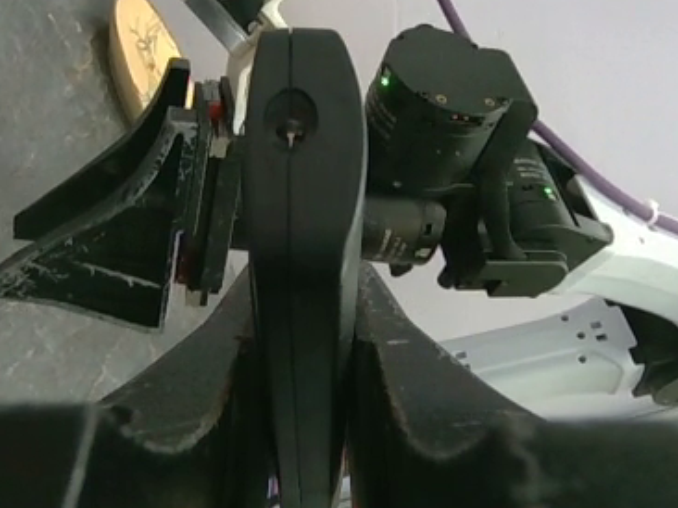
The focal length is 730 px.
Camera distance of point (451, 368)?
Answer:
Its depth is about 0.094 m.
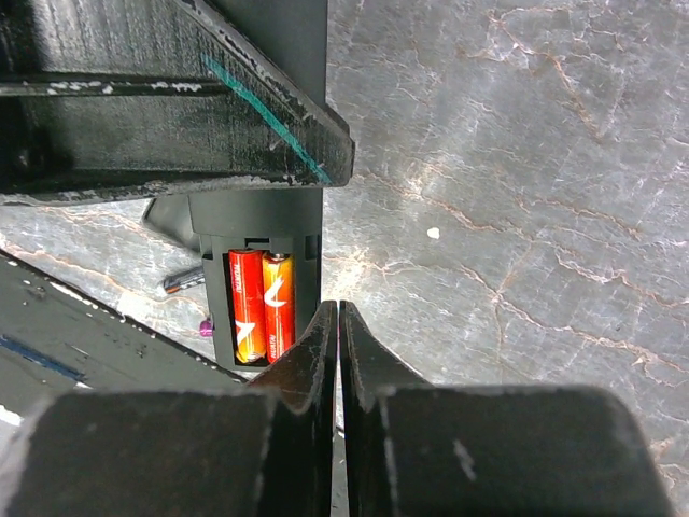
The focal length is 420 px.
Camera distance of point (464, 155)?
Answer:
Its depth is about 0.223 m.
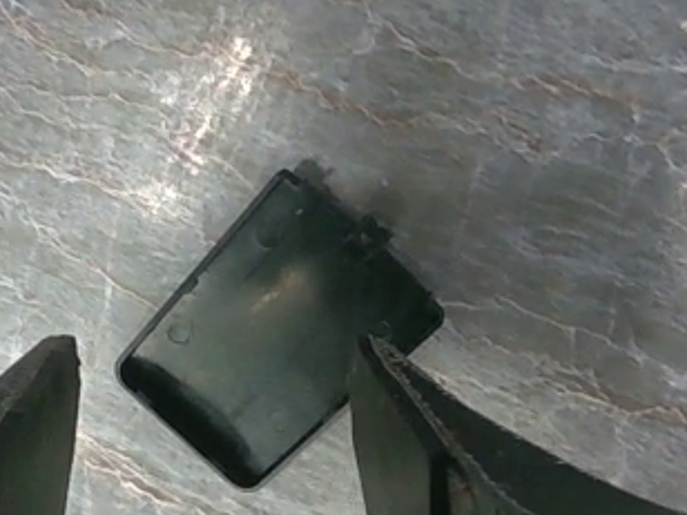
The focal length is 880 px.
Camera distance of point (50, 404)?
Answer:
Its depth is about 0.124 m.
